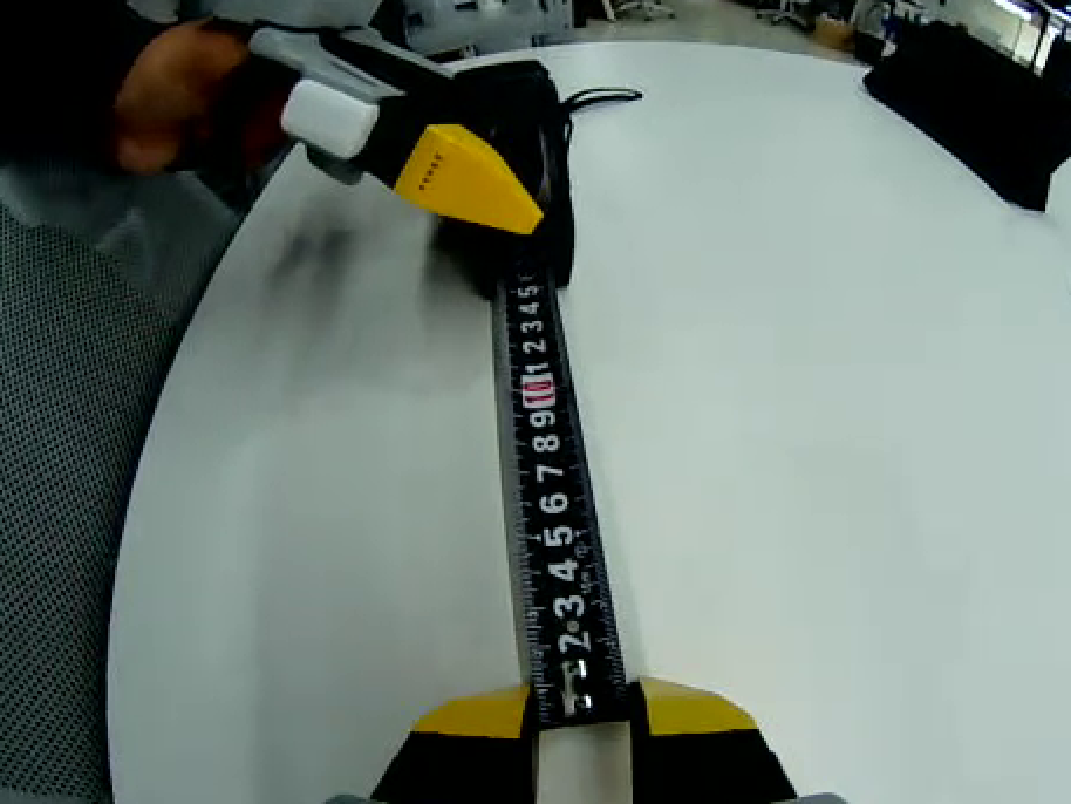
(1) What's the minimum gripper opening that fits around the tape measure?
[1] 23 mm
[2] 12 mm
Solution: 1
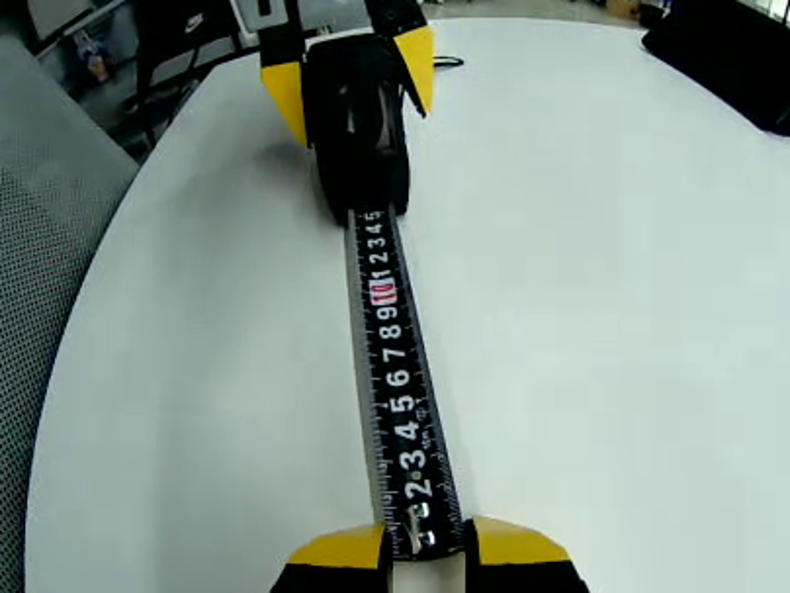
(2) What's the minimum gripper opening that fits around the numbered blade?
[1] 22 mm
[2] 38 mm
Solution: 1
